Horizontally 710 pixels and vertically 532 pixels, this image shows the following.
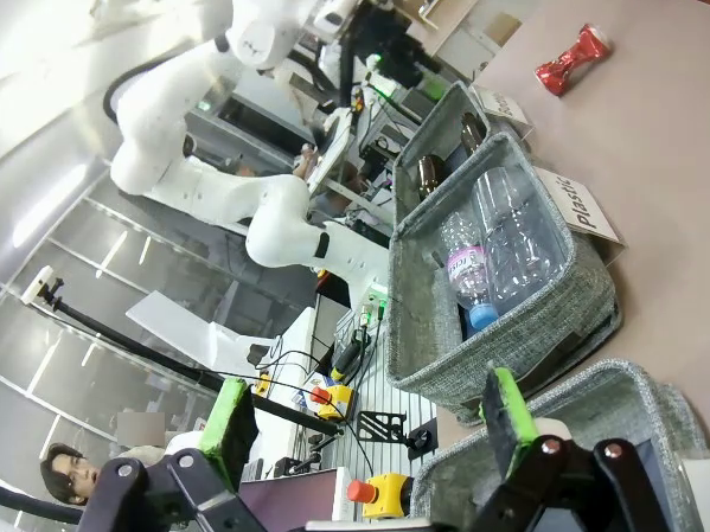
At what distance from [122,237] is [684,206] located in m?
4.29

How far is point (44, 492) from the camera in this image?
2226 millimetres

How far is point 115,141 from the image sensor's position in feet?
12.46

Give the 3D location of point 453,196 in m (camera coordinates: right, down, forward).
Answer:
(0.136, -0.097, 0.582)

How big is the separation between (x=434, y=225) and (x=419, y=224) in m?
0.02

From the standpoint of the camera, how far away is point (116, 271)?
3.54 meters

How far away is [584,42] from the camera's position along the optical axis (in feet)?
1.62

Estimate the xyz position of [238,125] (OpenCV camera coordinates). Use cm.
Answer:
(-135.9, -165.2, 475.6)

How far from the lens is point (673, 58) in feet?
1.20

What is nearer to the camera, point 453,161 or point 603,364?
point 603,364

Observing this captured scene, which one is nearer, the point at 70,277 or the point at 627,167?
the point at 627,167

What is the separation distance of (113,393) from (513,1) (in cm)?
426.1

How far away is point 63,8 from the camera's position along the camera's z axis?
2.13 m

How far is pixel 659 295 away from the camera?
303mm

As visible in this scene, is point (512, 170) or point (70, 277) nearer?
point (512, 170)

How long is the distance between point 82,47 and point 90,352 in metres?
2.46

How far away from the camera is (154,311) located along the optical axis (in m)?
1.20
